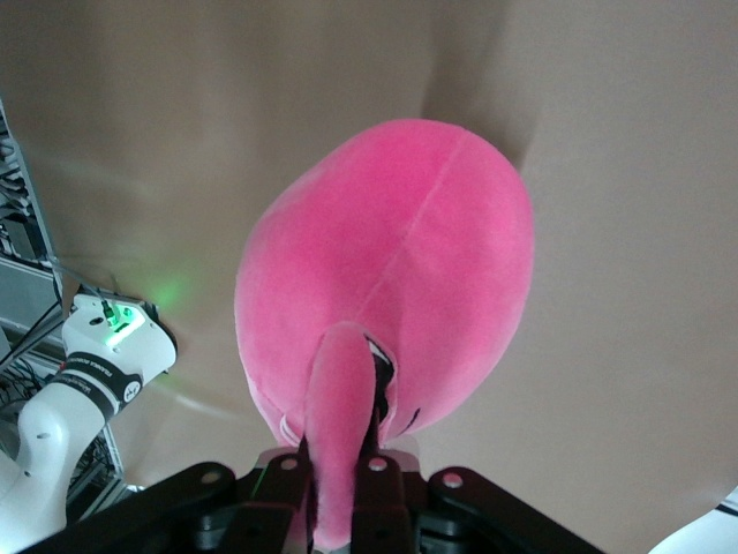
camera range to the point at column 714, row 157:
43.1cm
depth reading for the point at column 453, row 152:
19.6cm
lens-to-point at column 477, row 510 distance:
10.1cm
